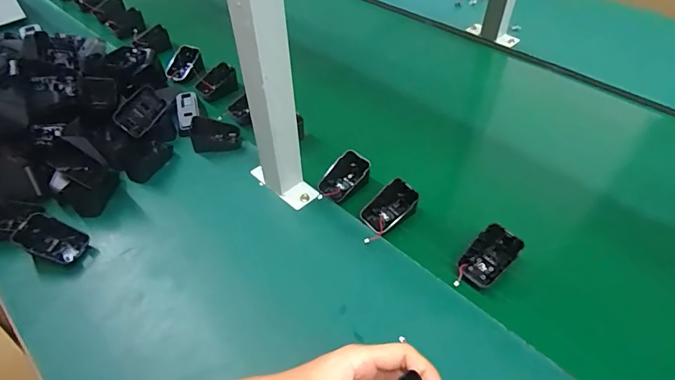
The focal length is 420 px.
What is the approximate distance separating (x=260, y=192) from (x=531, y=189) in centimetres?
55.5

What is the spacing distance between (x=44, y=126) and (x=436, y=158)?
2.189 ft

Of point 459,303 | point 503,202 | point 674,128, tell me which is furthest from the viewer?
point 503,202

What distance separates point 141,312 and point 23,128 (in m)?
0.273

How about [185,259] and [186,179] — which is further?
[186,179]

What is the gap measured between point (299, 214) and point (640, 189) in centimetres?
61.6

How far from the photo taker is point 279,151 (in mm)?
539

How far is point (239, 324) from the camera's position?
44.7 cm

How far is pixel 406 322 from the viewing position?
1.457ft

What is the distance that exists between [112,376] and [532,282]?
751 millimetres

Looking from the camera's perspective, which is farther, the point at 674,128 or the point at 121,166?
the point at 674,128

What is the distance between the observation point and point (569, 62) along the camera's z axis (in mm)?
814

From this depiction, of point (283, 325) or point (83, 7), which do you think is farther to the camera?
point (83, 7)

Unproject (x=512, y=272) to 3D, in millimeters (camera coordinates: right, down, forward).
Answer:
(360, 171, 866)

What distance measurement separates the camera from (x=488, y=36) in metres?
0.856

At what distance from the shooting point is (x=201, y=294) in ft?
1.510

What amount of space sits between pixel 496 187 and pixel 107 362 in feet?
2.395

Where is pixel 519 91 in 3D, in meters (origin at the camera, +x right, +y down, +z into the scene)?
(0.346, -0.187, 0.800)

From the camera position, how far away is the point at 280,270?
1.593ft

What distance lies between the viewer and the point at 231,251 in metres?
0.498

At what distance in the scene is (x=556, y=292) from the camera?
2.688ft

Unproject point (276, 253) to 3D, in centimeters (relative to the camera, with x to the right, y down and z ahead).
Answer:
(-7.2, 7.5, 49.8)

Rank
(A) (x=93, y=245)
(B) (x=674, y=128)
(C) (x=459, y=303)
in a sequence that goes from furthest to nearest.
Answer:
(B) (x=674, y=128) → (A) (x=93, y=245) → (C) (x=459, y=303)
